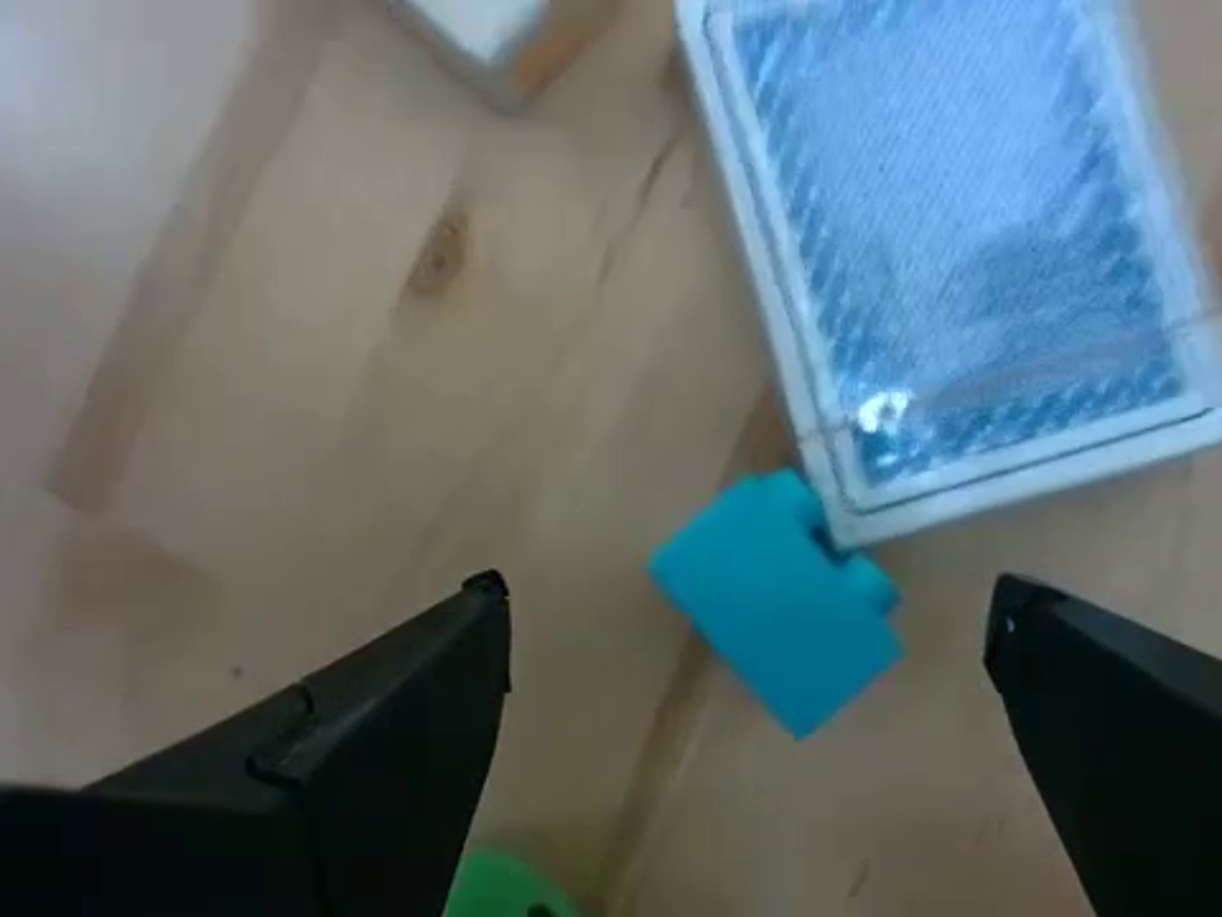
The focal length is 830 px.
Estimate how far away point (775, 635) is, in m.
0.109
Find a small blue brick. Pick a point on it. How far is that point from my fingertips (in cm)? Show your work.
Where the fingertips would meet: pixel (756, 610), depth: about 11.0 cm
Small blue brick: pixel (787, 602), depth: about 10.9 cm
Forward = object depth - fingertip depth = 10.9 - 11.0 = -0.1 cm
Right of the fingertips: about 0.4 cm
Down from the fingertips: about -0.1 cm
Total distance = sqrt(forward^2 + right^2 + down^2) = sqrt((-0.1)^2 + 0.4^2 + (-0.1)^2) = 0.4 cm
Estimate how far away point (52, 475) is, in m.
0.142
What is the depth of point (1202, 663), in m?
0.079
